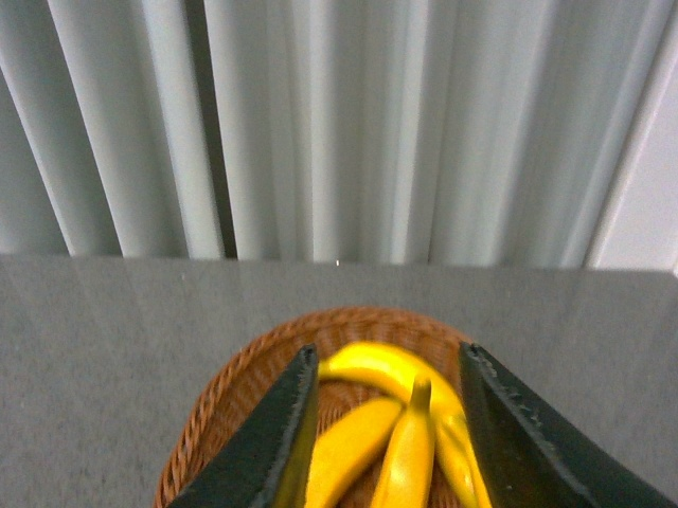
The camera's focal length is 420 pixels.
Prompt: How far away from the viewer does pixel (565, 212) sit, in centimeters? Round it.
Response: 60 centimeters.

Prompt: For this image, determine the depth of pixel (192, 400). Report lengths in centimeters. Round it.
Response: Depth: 39 centimeters.

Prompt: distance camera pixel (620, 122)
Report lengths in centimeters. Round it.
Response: 51 centimeters.

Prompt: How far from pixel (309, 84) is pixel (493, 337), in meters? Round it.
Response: The distance is about 0.37 meters.

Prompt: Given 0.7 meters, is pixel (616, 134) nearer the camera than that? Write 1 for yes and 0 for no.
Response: 1

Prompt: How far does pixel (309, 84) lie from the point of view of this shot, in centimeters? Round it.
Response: The camera is 51 centimeters from pixel (309, 84).

